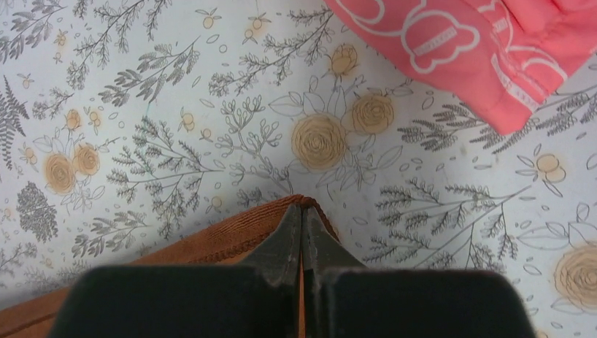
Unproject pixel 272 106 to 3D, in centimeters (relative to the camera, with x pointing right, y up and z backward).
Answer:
(-1.8, 4.5, -22.7)

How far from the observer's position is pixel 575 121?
6.69 inches

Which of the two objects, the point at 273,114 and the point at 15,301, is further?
the point at 15,301

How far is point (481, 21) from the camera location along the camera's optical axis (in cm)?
14.0

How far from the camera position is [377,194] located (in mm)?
211

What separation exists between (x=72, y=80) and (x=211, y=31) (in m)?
0.149

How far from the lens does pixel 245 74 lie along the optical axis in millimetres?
230

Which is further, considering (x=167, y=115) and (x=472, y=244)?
(x=167, y=115)

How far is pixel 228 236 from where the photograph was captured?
0.212 meters

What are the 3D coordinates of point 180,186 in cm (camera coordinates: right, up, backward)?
(-9.7, -1.5, -26.3)

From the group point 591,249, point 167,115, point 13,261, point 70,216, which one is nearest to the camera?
point 591,249

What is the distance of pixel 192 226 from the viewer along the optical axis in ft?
0.868

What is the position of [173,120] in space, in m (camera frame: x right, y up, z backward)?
(-0.100, 0.039, -0.256)

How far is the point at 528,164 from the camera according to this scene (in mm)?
180

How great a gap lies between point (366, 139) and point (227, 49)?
0.120 metres

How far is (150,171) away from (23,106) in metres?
0.160

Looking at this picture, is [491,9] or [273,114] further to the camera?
[273,114]

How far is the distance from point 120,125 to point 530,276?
1.063 feet

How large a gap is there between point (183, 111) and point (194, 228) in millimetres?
96

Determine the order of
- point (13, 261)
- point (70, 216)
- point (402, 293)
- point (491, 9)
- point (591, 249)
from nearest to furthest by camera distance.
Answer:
1. point (402, 293)
2. point (491, 9)
3. point (591, 249)
4. point (70, 216)
5. point (13, 261)

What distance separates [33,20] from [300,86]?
263mm

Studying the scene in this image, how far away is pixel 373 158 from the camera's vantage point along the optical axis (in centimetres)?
20.8

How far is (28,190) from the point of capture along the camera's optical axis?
326 mm
